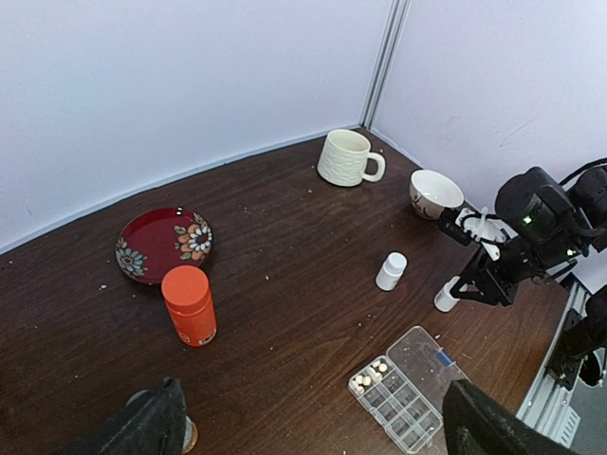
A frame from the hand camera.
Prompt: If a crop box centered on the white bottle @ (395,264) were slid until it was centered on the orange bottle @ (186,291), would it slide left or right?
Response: left

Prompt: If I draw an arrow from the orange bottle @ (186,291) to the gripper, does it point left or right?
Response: right

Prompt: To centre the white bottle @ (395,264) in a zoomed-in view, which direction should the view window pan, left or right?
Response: right

